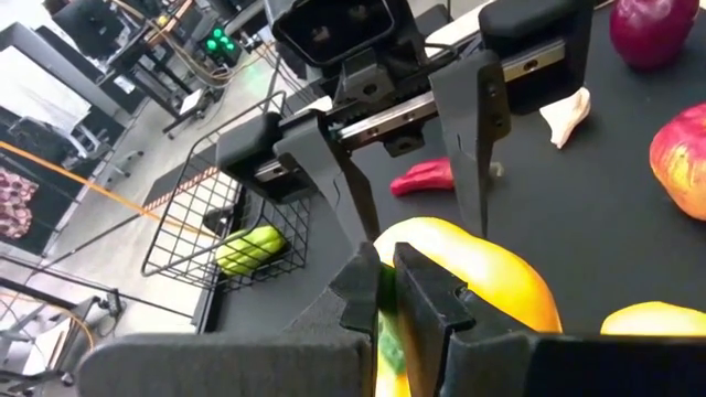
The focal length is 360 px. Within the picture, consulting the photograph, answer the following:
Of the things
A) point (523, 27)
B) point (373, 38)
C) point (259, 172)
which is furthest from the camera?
point (259, 172)

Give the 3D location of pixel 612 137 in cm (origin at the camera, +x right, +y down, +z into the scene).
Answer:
(26.0, -6.5, 35.8)

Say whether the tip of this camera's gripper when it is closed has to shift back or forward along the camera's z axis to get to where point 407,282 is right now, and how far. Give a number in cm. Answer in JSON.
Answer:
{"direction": "back", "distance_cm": 2.5}

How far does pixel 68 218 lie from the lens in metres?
4.626

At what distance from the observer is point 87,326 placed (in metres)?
2.580

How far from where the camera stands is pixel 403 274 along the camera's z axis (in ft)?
0.293

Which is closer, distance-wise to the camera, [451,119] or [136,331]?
[451,119]

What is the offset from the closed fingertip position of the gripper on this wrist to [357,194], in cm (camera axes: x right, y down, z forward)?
(-0.9, -2.3, 6.5)

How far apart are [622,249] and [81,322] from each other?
124.86 inches

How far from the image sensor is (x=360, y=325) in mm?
60

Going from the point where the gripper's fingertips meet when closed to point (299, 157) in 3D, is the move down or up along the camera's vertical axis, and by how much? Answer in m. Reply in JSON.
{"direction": "up", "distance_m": 0.041}

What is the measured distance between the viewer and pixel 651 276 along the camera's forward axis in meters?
0.275

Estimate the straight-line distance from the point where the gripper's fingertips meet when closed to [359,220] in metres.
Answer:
0.051

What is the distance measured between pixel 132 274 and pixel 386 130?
10.498ft

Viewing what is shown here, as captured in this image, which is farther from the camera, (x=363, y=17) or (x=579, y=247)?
(x=579, y=247)

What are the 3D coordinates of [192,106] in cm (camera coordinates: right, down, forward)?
(-187.8, -110.0, 409.5)

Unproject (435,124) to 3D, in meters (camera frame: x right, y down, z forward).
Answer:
(0.115, -0.113, 0.517)

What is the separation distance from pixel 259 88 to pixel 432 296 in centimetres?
386.7

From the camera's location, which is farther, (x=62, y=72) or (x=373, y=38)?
(x=62, y=72)

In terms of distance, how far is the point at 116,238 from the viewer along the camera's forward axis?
3434mm

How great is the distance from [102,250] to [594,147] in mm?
4129

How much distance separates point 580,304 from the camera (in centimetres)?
29.0

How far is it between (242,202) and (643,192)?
598 mm

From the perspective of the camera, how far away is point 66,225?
15.024 ft

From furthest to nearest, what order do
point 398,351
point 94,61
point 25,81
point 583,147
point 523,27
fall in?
point 25,81
point 94,61
point 583,147
point 523,27
point 398,351

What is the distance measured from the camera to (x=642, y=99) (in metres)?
0.364

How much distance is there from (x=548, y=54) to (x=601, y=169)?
0.245 meters
